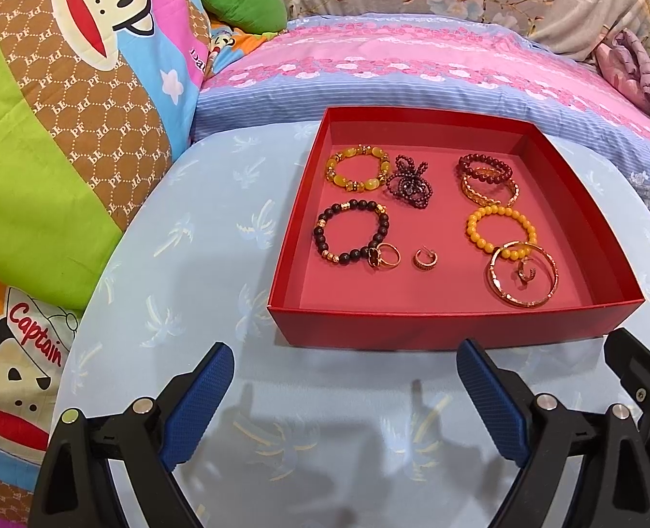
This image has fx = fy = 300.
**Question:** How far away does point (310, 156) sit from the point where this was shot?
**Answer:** 22.5cm

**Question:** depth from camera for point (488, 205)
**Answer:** 23.5cm

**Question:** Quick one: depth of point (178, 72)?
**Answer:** 34.7cm

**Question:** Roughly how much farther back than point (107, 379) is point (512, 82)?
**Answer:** 20.4cm

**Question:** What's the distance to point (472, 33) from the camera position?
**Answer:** 67.2cm

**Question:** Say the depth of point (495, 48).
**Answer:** 57.0cm

